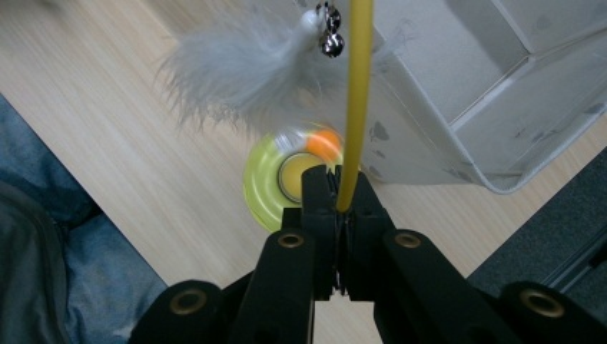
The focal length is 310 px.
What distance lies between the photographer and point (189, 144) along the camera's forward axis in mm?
370

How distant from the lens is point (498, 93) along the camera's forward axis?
0.395 metres

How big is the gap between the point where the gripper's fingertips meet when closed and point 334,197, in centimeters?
1.8

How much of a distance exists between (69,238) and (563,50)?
2.157 feet

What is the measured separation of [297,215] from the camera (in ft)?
0.321

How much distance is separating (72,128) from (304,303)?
41.2cm

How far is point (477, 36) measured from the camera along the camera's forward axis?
0.402m

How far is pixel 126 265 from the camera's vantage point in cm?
38.0

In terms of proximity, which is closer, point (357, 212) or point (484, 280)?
point (357, 212)

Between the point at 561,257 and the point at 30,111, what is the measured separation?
147.3 centimetres

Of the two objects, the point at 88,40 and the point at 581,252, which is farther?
the point at 581,252

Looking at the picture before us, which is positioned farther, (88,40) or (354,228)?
(88,40)

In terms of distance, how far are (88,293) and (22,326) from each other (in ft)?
0.198

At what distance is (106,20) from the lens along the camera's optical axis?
36.9 cm

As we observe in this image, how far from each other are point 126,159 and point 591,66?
0.471m

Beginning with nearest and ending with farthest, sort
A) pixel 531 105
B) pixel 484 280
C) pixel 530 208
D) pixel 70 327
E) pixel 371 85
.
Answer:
1. pixel 371 85
2. pixel 531 105
3. pixel 70 327
4. pixel 530 208
5. pixel 484 280

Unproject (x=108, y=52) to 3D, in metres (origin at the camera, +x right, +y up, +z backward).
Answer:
(-0.231, 0.142, -0.366)

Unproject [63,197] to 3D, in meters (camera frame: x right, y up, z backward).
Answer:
(-0.329, -0.035, -0.424)

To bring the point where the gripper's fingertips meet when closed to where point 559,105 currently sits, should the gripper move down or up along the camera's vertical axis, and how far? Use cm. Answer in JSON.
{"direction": "up", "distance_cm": 6.0}

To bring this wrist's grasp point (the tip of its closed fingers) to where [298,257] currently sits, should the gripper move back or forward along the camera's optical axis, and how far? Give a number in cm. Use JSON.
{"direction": "back", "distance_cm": 4.4}

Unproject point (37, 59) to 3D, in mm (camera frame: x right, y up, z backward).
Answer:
(-307, 130, -358)

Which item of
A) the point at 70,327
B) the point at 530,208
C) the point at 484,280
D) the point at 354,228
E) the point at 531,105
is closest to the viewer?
the point at 354,228

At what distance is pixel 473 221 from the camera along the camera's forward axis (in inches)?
15.61

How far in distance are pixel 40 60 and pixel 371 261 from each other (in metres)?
0.451

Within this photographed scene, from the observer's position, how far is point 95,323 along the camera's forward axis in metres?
0.365

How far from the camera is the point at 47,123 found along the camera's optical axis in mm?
356

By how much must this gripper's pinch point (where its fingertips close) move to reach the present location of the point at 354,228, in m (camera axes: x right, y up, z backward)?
(0.005, -0.008, 0.031)
